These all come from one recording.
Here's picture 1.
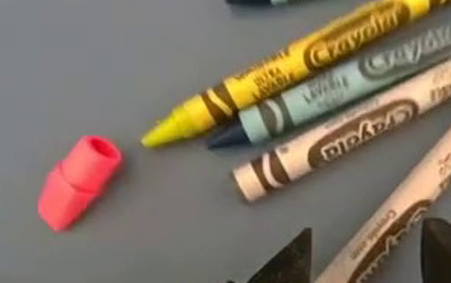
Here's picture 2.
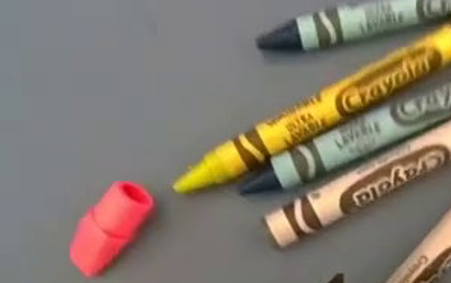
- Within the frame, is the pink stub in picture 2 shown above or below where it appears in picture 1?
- below
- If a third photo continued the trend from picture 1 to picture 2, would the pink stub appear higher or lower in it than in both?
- lower
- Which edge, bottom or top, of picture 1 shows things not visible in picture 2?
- bottom
